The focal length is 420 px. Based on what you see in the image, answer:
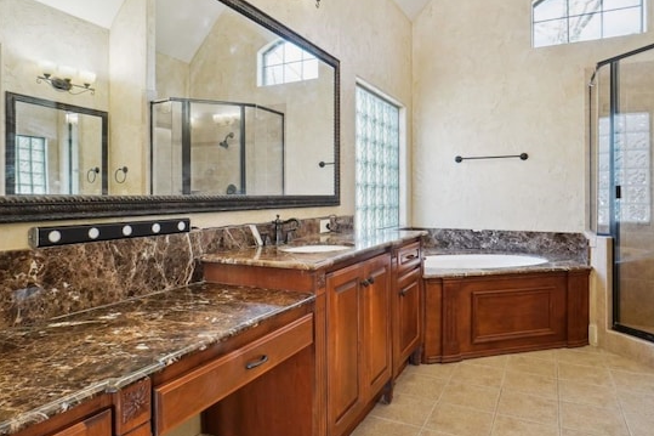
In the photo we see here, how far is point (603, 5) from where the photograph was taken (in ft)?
11.3

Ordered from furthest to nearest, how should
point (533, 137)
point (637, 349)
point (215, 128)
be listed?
point (533, 137) > point (637, 349) > point (215, 128)

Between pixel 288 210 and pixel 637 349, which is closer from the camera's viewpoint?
pixel 288 210

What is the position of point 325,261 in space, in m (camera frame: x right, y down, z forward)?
(0.00, 0.16, 1.57)

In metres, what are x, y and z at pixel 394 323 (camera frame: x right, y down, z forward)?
(0.38, 0.58, 2.29)

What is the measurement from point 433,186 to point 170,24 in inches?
117

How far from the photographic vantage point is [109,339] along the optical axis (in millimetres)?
1031

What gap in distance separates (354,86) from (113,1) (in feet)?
6.29

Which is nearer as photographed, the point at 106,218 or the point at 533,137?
the point at 106,218

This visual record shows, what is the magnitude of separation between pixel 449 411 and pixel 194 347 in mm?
1711

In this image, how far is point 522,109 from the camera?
12.0 feet

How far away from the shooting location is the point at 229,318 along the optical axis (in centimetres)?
121

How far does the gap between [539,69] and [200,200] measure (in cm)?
326

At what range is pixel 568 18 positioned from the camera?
140 inches

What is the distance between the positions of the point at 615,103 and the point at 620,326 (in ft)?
5.58

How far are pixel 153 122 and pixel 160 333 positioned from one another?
2.67 feet

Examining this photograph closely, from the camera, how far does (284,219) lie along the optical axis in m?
2.30

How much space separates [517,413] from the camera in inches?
84.6

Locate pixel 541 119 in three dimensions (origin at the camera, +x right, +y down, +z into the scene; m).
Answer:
(1.89, -0.86, 3.58)

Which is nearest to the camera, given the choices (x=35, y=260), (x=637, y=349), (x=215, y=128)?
(x=35, y=260)

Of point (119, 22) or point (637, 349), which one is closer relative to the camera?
point (119, 22)

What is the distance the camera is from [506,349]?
2.97 meters

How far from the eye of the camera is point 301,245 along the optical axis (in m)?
2.15
